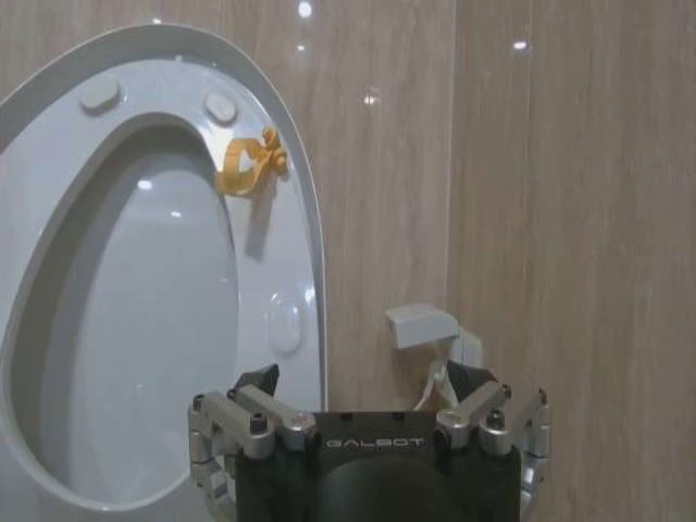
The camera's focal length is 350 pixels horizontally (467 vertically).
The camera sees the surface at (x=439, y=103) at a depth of 73.7cm.
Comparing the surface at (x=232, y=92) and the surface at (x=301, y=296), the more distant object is the surface at (x=232, y=92).
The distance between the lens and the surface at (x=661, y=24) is 36.0cm.
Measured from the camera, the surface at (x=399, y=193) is 70.6cm away.
